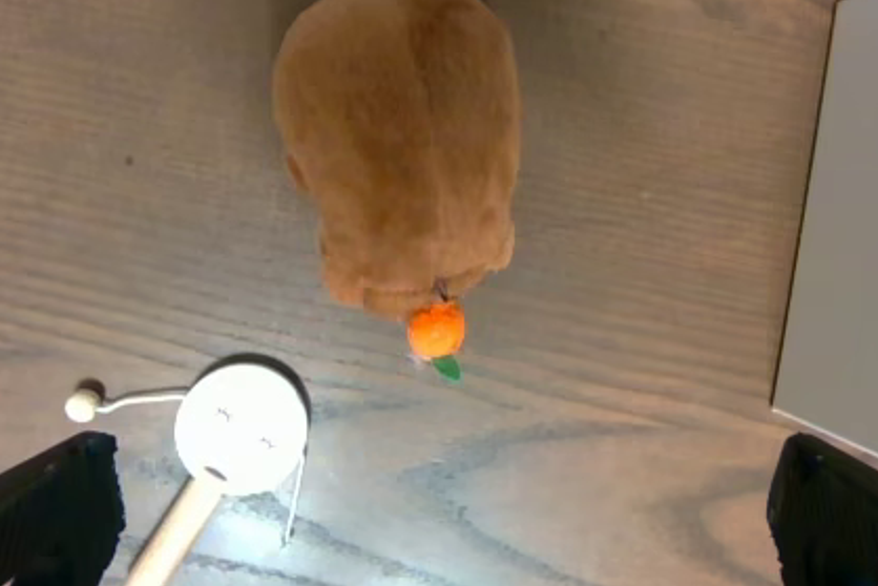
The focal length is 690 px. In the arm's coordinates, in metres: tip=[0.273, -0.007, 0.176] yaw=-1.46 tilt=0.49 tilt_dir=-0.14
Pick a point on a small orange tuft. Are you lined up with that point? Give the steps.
Small orange tuft: pixel (437, 324)
Spot straight below the gripper: (370, 320)
Error right in the picture ≈ 0.021 m
Error up in the picture ≈ 0.005 m
Picture right, in the arm's axes = (cos(yaw), sin(yaw)) = (cos(-1.46), sin(-1.46)) = (0.111, -0.994)
Picture up, in the arm's axes = (-sin(yaw), cos(yaw)) = (0.994, 0.111)
Move = error right × picture right + error up × picture up = 0.021 × (0.111, -0.994) + 0.005 × (0.994, 0.111) = (0.007, -0.020) m
New position = tip + move = (0.273, -0.007) + (0.007, -0.020) = (0.280, -0.027) m
Length of the move = √(0.007² + (-0.020)²) = 0.021 m
Lined up (within 0.02 m)? 0.021 ≥ 0.02, so no
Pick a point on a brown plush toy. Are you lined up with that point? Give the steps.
Brown plush toy: pixel (395, 85)
Spot straight below the gripper: (370, 320)
Error right in the picture ≈ 0.002 m
Error up in the picture ≈ 0.078 m
Picture right, in the arm's axes = (cos(yaw), sin(yaw)) = (cos(-1.46), sin(-1.46)) = (0.111, -0.994)
Picture up, in the arm's axes = (-sin(yaw), cos(yaw)) = (0.994, 0.111)
Move = error right × picture right + error up × picture up = 0.002 × (0.111, -0.994) + 0.078 × (0.994, 0.111) = (0.078, 0.007) m
New position = tip + move = (0.273, -0.007) + (0.078, 0.007) = (0.351, 0.000) m
Length of the move = √(0.078² + 0.007²) = 0.078 m
Lined up (within 0.02 m)? 0.078 ≥ 0.02, so no
